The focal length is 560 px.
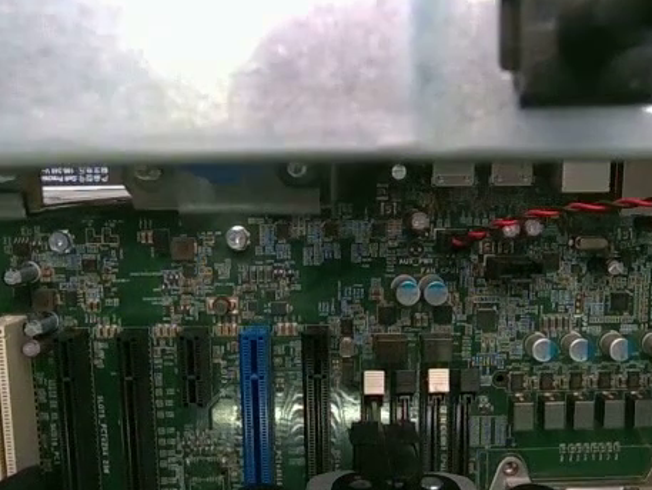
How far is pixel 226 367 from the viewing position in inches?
7.62

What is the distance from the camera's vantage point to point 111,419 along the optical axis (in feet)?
0.64

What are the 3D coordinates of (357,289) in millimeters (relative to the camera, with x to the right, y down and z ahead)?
(11, 15, 189)

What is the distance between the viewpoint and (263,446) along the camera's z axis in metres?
0.19

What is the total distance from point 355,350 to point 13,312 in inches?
4.57

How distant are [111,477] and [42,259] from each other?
8.0 centimetres

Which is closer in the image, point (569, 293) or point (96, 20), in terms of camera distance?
point (96, 20)

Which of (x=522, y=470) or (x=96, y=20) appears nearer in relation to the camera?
(x=96, y=20)

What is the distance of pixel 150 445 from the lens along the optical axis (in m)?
0.20

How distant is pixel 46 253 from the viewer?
0.626ft

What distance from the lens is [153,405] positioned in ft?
0.64

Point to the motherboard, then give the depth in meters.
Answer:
(497,287), 0.188 meters

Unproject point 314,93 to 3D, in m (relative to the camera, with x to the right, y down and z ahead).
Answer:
(-0.001, -0.010, 0.036)

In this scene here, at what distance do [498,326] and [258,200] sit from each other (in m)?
0.14

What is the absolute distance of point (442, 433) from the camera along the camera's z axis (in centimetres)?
19.1

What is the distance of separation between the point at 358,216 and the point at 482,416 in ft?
0.27

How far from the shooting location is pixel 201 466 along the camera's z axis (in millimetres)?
197
